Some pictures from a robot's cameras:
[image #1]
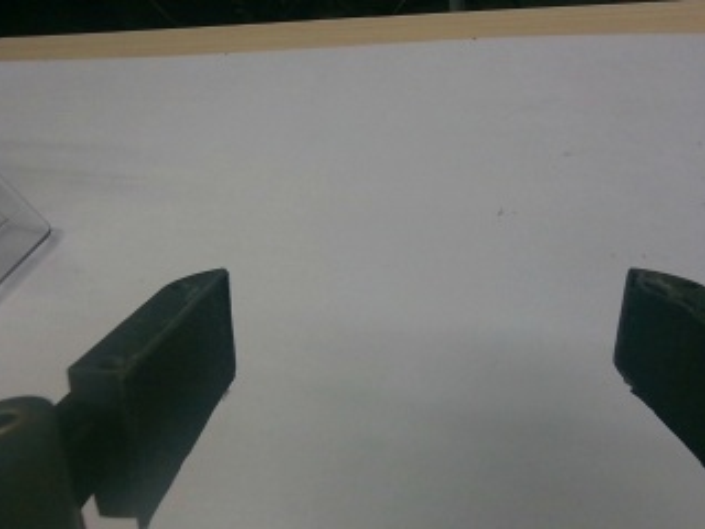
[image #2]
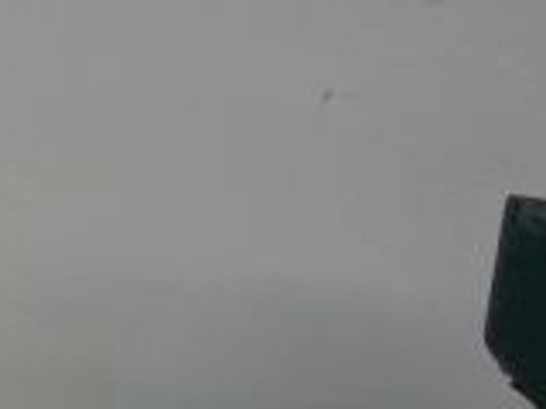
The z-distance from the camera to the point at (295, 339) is 18 cm.
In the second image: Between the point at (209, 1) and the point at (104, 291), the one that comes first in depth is the point at (104, 291).
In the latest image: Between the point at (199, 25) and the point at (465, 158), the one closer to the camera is the point at (465, 158).
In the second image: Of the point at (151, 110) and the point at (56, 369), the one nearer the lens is the point at (56, 369).
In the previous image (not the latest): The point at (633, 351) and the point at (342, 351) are 12 cm apart.
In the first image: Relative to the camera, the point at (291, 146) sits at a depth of 29 cm.
